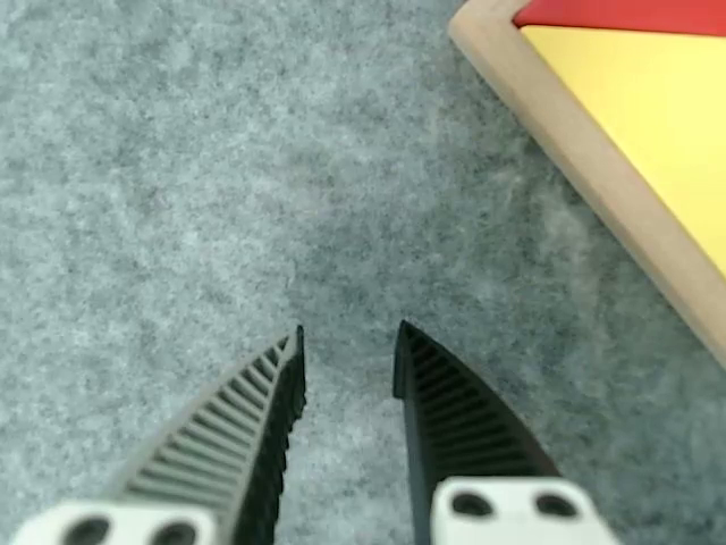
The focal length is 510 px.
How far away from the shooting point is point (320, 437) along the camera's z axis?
0.416 feet

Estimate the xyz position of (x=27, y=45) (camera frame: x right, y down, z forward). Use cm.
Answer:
(-8.1, -5.6, 12.4)

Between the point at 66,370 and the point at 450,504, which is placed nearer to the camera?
the point at 450,504

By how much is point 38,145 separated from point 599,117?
13.2 cm

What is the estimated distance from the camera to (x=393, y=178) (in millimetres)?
121

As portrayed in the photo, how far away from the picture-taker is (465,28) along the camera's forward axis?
11.5 centimetres

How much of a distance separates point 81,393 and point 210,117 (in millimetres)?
76

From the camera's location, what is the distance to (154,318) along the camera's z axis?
0.418 feet

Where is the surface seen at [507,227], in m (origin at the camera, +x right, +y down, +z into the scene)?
(0.034, -0.011, 0.120)

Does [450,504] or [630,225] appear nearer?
[450,504]

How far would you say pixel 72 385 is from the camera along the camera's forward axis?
0.427 ft

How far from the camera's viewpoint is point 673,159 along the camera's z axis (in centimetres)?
11.4

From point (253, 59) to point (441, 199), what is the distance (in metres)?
0.055

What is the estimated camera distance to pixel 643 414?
0.121 meters

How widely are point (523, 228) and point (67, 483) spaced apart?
131mm

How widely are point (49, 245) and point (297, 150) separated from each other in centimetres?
6.6

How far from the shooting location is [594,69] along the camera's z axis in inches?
4.46

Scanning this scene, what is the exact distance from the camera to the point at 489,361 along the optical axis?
0.401 feet

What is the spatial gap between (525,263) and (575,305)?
1.5 centimetres

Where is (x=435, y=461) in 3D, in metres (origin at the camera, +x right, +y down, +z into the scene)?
(0.011, 0.029, 0.080)
